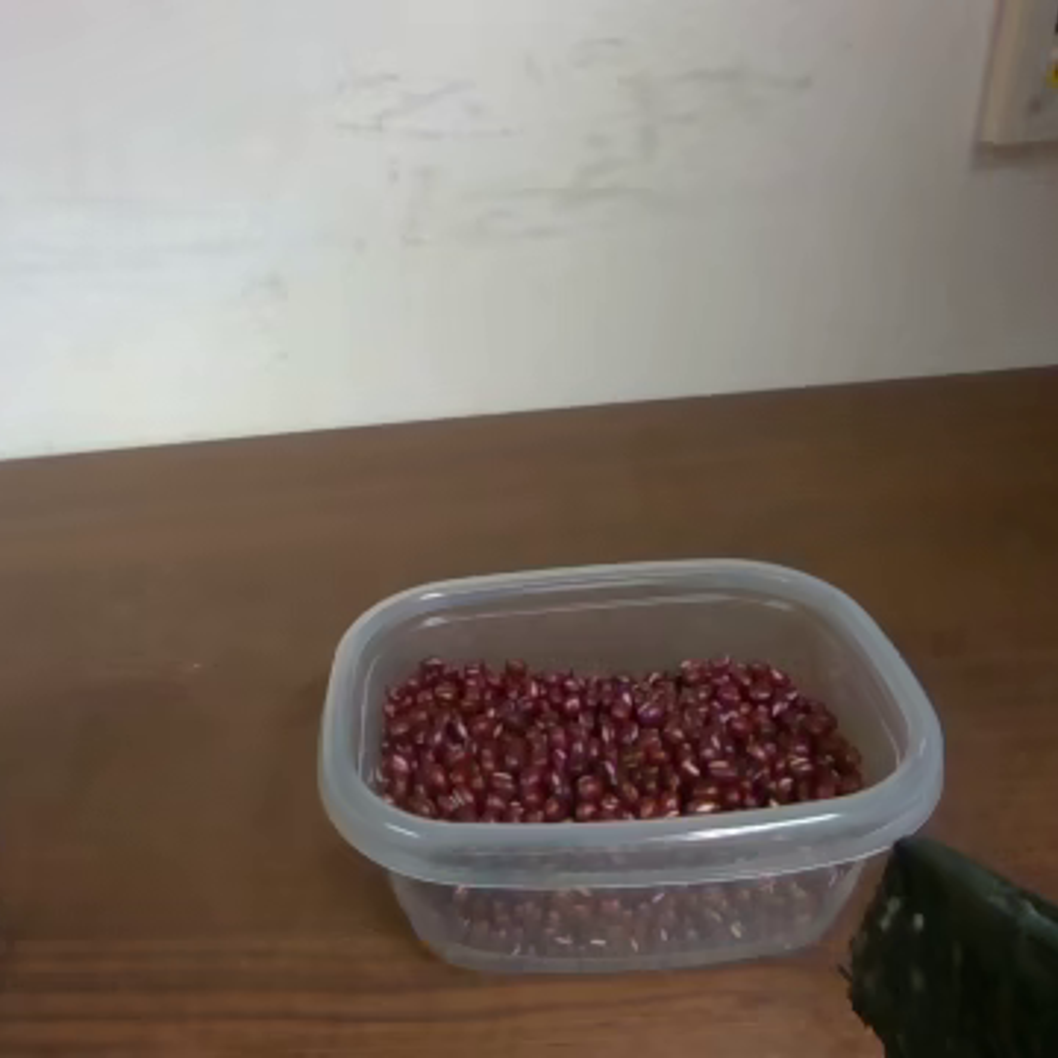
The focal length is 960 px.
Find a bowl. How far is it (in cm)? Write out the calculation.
Pixel: (686, 880)
Opposite edges: (322, 782), (941, 751)
Apparent span = sqrt((941 - 322)^2 + (782 - 751)^2) = 620 px
Real span ≈ 15.3 cm
Distance = focal length * real span / apparent span = 960 * 15.3 / 620 = 23.7 cm
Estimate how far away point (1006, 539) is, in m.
0.441
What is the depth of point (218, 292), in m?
0.585
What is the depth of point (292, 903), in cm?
30.1
